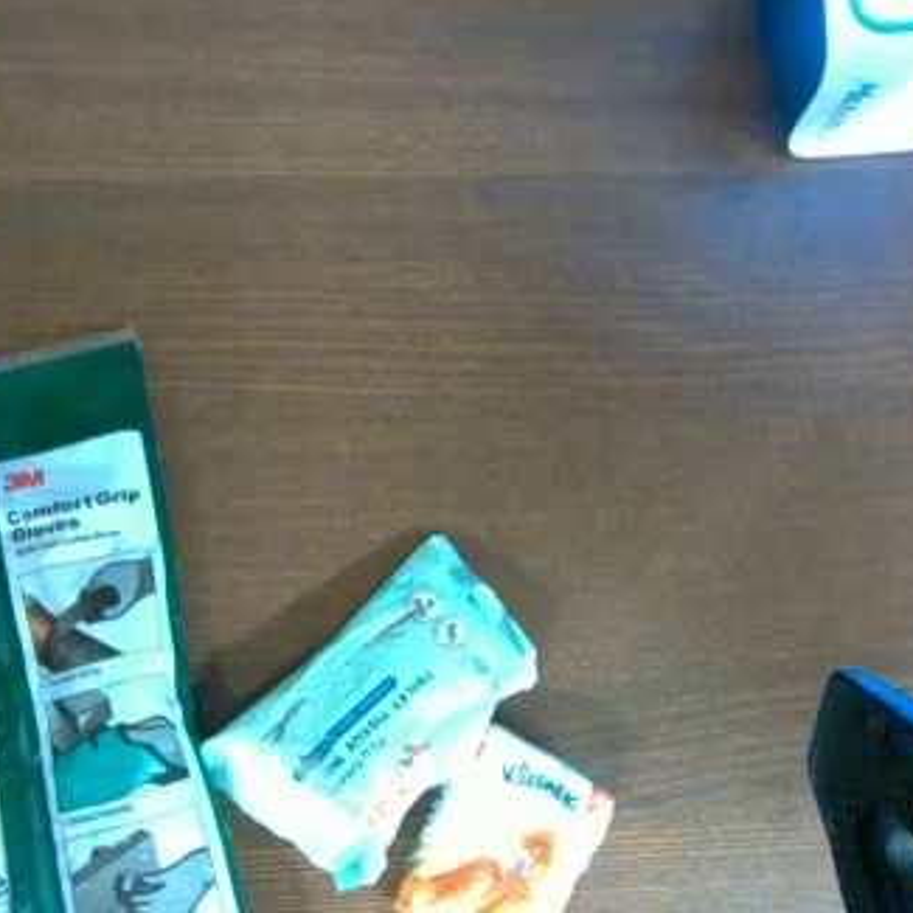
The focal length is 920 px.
> For a person facing the camera, which one is on their right, the orange packet @ (515,832) or the wipes pack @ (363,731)?
the wipes pack
> Would shifting the gripper slightly leftward, as seen by the camera, bring it nearer to the orange packet @ (515,832)?
no
